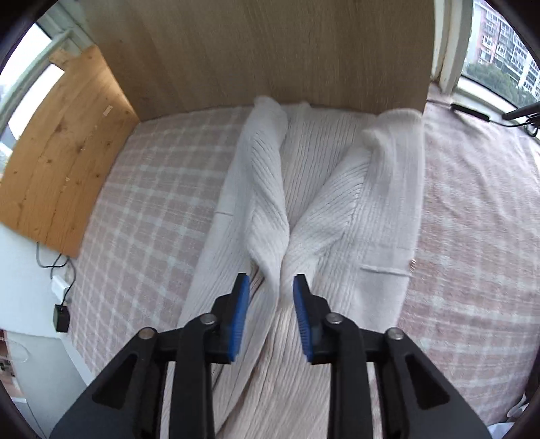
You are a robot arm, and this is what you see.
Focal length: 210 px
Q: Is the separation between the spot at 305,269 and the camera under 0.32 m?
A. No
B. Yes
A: B
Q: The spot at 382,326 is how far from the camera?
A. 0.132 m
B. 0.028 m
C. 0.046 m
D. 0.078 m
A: A
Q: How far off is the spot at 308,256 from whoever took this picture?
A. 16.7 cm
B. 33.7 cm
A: A
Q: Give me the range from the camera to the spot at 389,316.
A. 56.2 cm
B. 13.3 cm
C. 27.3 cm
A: B
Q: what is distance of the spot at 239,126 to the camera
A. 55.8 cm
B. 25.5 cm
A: B
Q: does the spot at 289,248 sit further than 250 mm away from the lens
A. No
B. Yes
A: A
